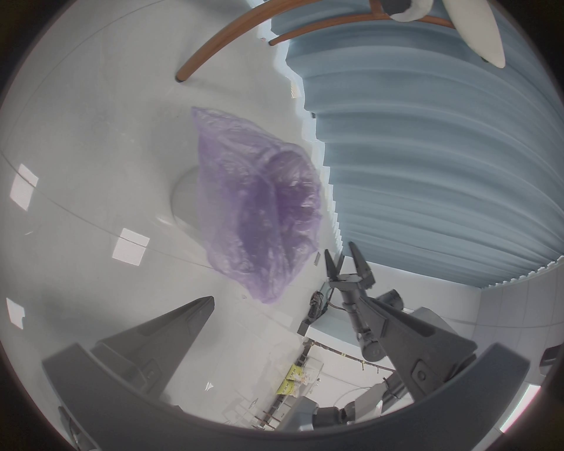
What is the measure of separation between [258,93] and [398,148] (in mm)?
707

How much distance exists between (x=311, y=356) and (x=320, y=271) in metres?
1.754

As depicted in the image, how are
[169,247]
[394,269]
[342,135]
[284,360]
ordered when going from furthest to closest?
[394,269] > [284,360] > [342,135] > [169,247]

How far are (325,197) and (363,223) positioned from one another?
589 mm

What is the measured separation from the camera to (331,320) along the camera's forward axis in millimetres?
1939

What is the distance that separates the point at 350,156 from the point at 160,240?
90.9cm

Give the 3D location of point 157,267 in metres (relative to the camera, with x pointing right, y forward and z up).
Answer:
(-0.272, 0.267, -0.090)

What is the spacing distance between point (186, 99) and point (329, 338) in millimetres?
1866

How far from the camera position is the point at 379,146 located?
66.2cm

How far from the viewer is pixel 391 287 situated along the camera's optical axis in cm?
204.7

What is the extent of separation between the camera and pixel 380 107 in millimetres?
415

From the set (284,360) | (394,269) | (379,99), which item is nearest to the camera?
(379,99)

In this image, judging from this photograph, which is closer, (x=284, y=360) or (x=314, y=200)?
(x=314, y=200)

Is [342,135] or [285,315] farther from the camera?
[285,315]

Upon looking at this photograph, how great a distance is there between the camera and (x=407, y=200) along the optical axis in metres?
0.837

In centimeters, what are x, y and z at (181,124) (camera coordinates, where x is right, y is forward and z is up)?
(-21.2, 24.6, 21.3)

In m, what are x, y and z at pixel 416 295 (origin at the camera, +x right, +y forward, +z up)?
(2.155, 1.811, -1.124)

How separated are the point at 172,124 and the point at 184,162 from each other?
0.085 meters

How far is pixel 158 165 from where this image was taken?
234mm

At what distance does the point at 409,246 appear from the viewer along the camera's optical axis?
133.5 cm

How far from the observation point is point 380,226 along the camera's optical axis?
129.1cm

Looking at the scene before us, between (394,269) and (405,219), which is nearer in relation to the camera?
(405,219)

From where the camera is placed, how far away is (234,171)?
0.428ft
